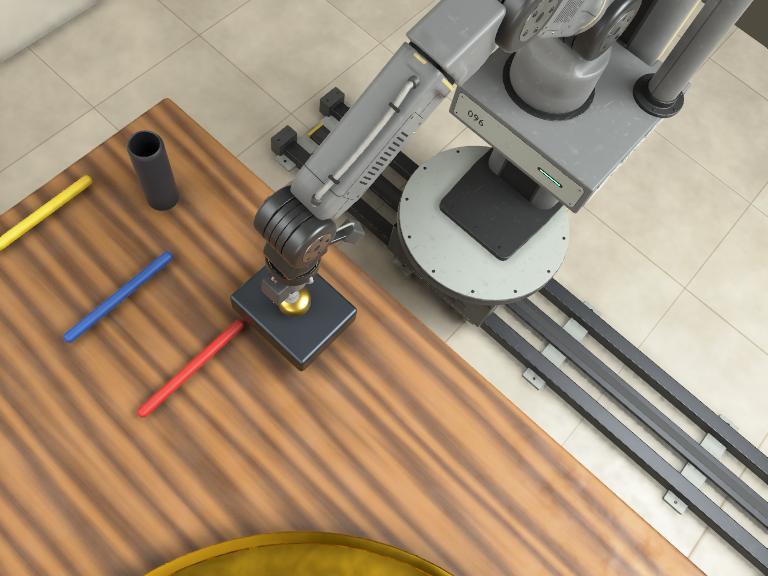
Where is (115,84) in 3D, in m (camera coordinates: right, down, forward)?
(-0.791, -0.600, 2.051)

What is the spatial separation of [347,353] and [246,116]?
1.217 m

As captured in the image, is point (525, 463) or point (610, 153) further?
point (610, 153)

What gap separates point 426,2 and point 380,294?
1.548 metres

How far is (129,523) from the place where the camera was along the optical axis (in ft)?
3.088

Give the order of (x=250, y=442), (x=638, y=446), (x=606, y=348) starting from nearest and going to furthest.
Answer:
(x=250, y=442) → (x=638, y=446) → (x=606, y=348)

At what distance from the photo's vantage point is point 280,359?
3.455ft

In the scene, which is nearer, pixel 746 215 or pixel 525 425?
pixel 525 425

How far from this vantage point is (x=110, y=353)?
1026mm

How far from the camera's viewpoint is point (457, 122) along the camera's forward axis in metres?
2.145

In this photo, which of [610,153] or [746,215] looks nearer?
[610,153]

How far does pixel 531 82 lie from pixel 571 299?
3.012 ft

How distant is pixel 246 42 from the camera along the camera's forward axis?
2166 mm

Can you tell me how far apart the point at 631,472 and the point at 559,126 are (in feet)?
3.399

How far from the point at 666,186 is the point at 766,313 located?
0.472m

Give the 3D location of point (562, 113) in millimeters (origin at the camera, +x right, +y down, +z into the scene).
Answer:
(299, -292, 1164)

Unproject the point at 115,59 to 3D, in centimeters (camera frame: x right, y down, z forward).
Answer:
(-80.4, -68.5, 208.4)

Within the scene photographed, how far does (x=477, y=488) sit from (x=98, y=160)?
31.41 inches

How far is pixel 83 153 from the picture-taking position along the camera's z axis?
6.403 feet

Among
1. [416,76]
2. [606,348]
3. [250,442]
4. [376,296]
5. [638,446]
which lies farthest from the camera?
[606,348]

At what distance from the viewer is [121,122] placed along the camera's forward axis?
2.004 metres

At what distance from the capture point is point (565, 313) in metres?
1.931

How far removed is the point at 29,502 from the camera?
0.937m
